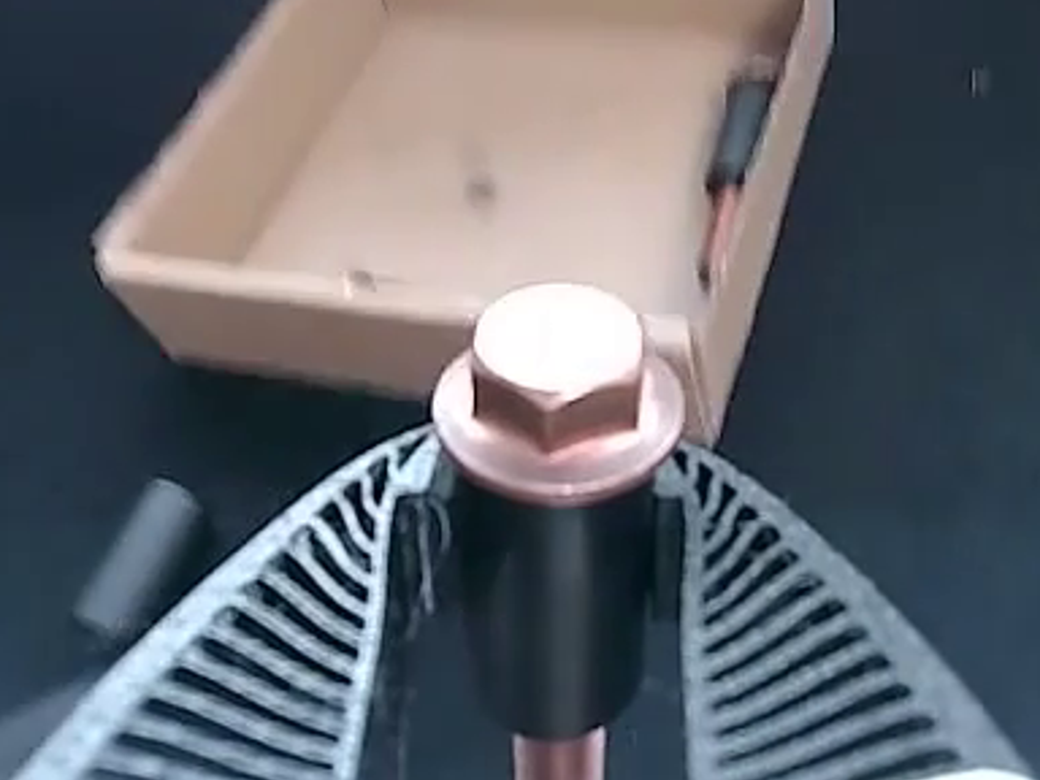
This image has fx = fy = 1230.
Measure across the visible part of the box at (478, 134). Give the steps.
Real span ≈ 17.2 cm
Endpoints: (201, 94), (788, 180)
Span in the image = √((788 - 201)² + (180 - 94)²) = 593 px
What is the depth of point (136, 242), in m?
0.325
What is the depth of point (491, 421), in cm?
11.6
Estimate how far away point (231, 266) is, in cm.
36.6
